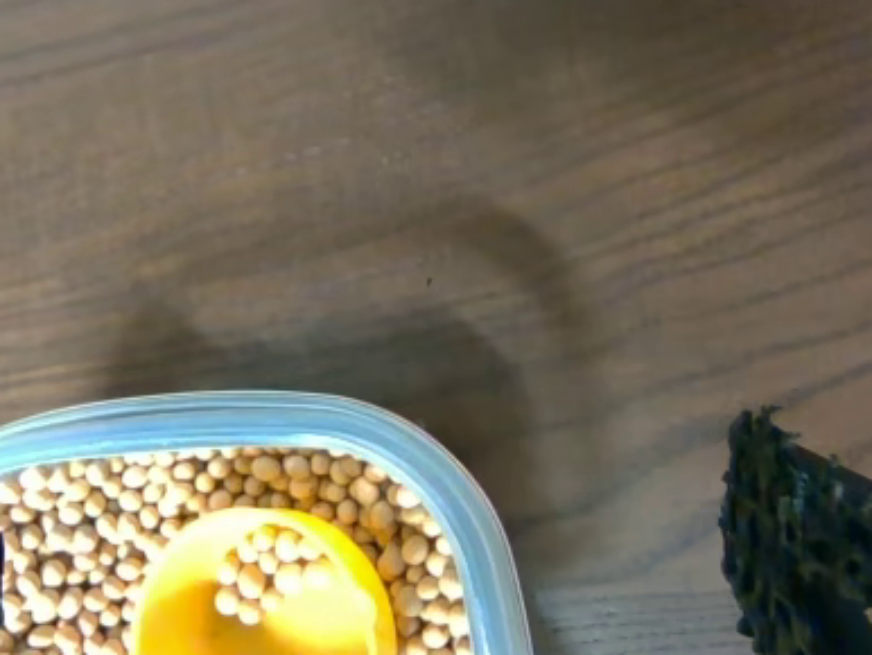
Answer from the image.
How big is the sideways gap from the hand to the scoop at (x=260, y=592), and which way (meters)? left 0.019
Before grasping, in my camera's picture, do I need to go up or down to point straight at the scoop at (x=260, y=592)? down
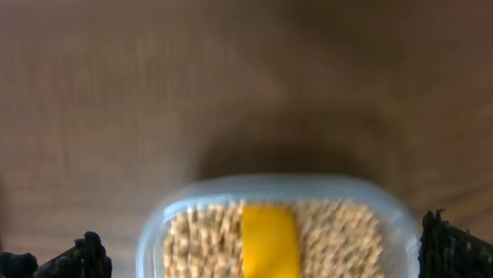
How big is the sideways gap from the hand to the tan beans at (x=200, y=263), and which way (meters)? left 0.032
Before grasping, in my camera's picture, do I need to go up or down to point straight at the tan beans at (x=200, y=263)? down
